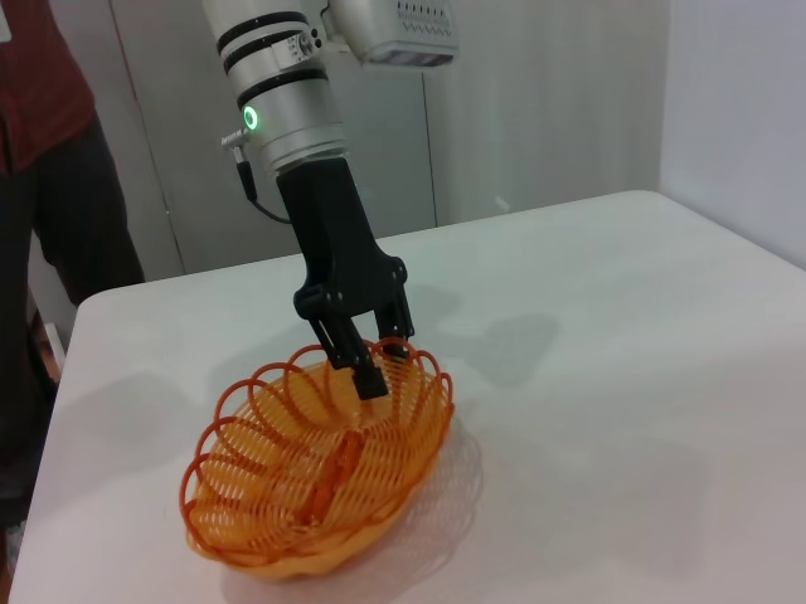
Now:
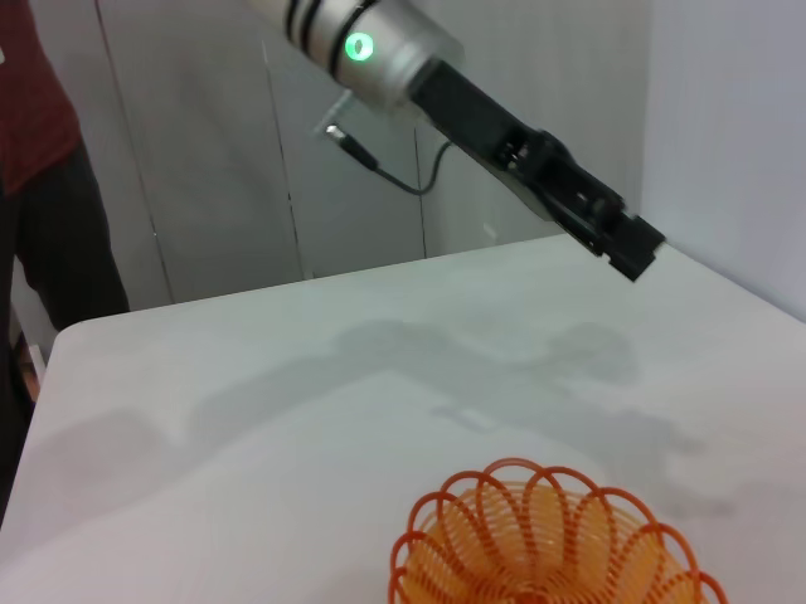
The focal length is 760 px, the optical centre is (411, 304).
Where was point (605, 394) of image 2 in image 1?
[622, 353]
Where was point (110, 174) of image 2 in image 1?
[121, 150]
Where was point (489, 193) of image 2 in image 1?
[500, 163]
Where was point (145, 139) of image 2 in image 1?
[155, 114]
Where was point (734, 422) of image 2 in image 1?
[752, 378]
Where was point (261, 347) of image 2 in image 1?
[279, 314]
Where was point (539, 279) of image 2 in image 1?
[554, 244]
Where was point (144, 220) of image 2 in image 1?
[155, 197]
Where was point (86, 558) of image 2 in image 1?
[117, 515]
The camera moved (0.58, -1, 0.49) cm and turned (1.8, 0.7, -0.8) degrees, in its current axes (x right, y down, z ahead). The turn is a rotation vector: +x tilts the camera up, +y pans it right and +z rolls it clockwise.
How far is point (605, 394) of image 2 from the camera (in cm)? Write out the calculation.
Match in image 1: (622, 353)
Lens distortion: small
Corrected for the turn = (622, 353) rotated by (-1.8, -0.7, 0.8) degrees = (612, 380)
Shift in y = 380 − 394 = -14 px
Pixels from centre = 380 − 304 = 76 px
Depth = (focal length × move down − pixels from centre × move ahead) ÷ shift = (760 × (-1) − 76 × 0.49) ÷ (-14) = (-760 − 37.24) ÷ (-14) = -797.24 ÷ (-14) = 56.9 cm
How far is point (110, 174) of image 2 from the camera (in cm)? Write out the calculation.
Match in image 1: (121, 150)
Lens distortion: small
Corrected for the turn = (121, 150) rotated by (-1.8, -0.7, 0.8) degrees = (114, 170)
Shift in x = 114 − 110 = 4 px, too small to triangulate
Depth ≈ 187.5 cm
